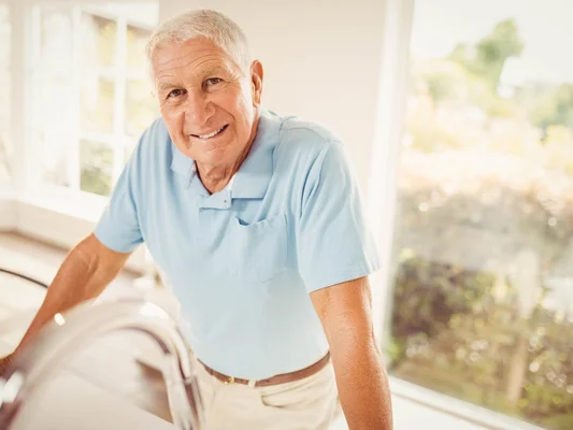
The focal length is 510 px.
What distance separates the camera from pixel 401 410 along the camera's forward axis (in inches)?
83.1

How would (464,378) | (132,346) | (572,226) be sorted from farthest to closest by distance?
(132,346) > (464,378) > (572,226)

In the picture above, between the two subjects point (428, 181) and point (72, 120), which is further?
point (72, 120)

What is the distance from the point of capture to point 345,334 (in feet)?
2.93

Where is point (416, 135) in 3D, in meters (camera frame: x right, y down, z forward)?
(0.54, -0.33, 2.11)

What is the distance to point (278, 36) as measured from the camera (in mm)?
2187

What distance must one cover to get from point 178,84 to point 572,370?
1901 millimetres

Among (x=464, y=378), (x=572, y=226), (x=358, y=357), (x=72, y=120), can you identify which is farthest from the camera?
(x=72, y=120)

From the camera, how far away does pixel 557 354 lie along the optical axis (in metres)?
2.05

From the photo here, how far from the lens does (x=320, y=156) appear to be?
1004mm

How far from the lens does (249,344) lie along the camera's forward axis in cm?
116

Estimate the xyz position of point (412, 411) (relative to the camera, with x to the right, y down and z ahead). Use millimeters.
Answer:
(527, 822, 2132)

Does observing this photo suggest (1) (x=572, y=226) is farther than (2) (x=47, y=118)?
No

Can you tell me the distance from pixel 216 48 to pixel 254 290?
512 mm

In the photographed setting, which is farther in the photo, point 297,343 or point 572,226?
point 572,226

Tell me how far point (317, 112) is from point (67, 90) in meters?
3.00

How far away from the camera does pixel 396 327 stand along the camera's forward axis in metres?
2.40

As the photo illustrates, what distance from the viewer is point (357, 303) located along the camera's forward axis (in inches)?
36.2

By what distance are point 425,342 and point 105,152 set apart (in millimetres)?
2899

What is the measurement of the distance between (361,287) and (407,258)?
1404mm

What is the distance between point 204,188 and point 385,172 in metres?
1.12

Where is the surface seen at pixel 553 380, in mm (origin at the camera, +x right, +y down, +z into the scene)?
(1094, 677, 2090)

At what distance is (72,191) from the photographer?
14.7ft
